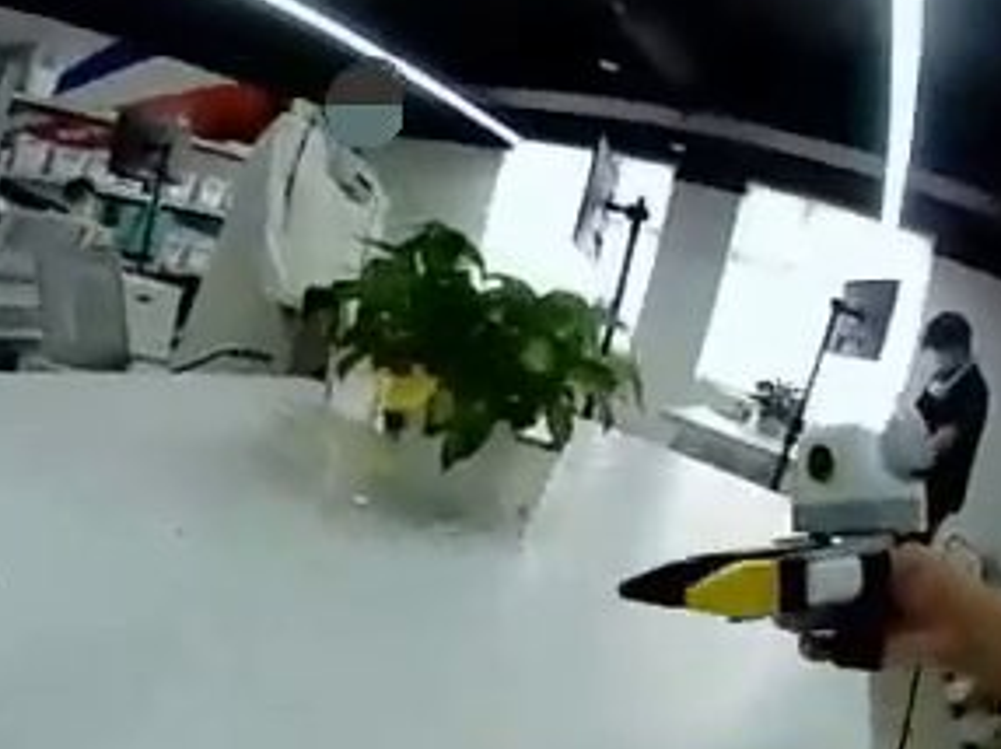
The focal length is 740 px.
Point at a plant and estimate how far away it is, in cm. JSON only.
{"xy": [512, 358], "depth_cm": 80.1}
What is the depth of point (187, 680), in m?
0.421
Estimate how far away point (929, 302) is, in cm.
406.5
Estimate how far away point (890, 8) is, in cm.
211.7
